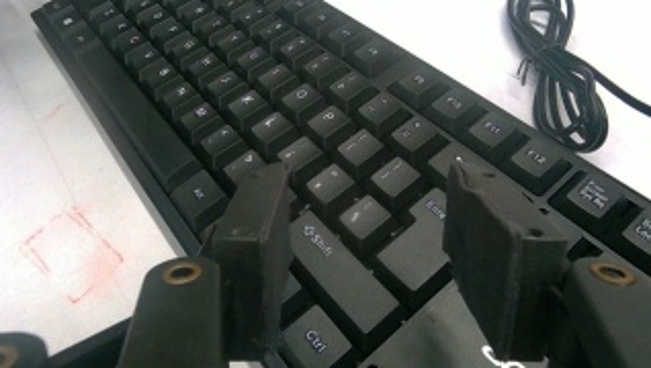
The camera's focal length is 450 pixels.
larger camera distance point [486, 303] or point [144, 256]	Point [144, 256]
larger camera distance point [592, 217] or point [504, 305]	Point [592, 217]
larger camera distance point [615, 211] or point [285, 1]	Point [285, 1]
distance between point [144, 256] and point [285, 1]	5.9 in
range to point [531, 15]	9.3 in
